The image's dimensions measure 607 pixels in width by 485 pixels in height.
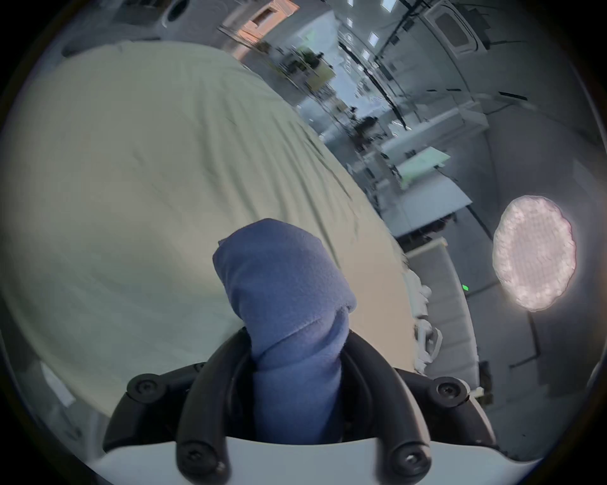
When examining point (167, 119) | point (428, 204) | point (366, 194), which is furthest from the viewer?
point (366, 194)

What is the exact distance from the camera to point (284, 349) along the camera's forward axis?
0.064 m

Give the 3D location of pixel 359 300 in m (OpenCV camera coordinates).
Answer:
(0.151, 0.157, 0.459)

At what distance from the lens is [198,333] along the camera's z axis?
0.503 feet

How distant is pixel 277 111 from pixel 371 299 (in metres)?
0.761

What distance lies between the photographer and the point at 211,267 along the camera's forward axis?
0.648 feet

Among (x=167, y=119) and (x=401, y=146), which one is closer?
(x=167, y=119)

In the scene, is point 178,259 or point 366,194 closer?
point 178,259

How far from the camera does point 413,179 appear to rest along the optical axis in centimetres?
338.8

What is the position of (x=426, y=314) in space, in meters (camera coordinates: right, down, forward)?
(0.817, 0.477, 0.963)

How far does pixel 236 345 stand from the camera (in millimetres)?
74

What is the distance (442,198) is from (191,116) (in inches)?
149.27

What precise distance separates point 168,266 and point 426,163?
15.950 feet

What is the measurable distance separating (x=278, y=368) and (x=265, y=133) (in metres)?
0.516

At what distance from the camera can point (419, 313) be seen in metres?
0.871

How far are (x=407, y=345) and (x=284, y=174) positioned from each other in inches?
36.21

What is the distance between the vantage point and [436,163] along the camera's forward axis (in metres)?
3.112

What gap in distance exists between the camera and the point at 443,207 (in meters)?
2.528

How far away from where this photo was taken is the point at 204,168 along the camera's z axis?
0.776ft

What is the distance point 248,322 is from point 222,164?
28.5cm

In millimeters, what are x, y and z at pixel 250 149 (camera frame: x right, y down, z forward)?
(-116, -205, 345)

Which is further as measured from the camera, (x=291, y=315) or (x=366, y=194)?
(x=366, y=194)

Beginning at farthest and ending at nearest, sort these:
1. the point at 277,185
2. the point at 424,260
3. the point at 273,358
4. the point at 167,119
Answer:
the point at 424,260
the point at 277,185
the point at 167,119
the point at 273,358
